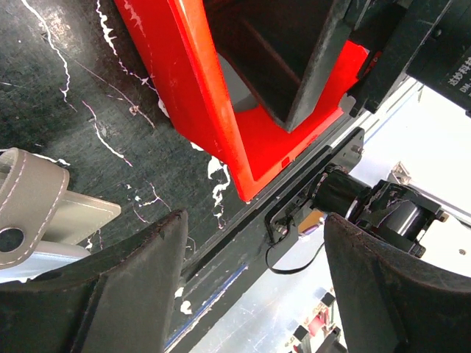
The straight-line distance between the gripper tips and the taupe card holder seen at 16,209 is 3.6in.
